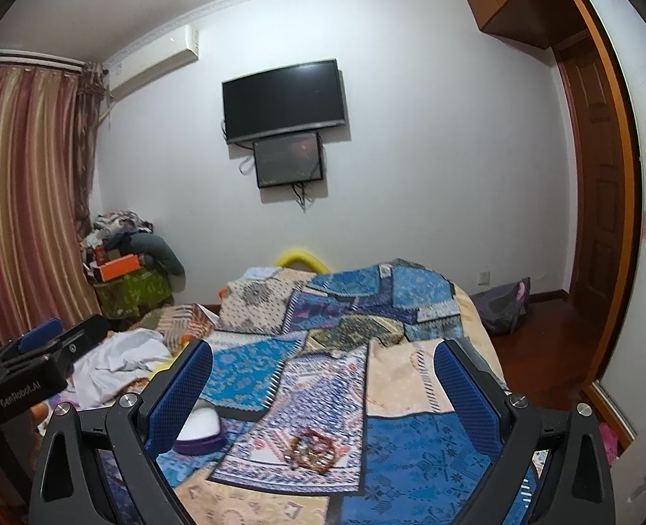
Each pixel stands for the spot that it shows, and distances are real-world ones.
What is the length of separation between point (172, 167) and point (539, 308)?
2.896 metres

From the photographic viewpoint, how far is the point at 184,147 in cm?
157.7

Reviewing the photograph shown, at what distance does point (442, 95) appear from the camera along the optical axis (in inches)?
52.29

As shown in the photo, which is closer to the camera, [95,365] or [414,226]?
[95,365]

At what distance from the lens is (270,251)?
1720 mm

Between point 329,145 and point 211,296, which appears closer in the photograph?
point 329,145

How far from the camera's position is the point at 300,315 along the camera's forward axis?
0.827 meters

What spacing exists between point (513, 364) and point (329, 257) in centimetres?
128.7

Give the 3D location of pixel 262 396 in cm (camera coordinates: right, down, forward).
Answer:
(-10.6, 23.4, 42.6)

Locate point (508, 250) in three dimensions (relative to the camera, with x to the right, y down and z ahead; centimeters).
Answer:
(127.9, -8.7, 155.0)

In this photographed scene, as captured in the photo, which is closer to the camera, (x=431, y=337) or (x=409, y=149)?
(x=431, y=337)

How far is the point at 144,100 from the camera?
1.489 meters

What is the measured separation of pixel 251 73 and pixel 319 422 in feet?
6.100

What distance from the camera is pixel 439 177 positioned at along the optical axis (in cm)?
148.1

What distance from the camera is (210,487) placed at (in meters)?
0.203

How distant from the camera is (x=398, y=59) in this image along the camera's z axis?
129.1 centimetres

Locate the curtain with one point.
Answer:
(26, 206)

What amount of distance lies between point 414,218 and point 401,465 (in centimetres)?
150.8
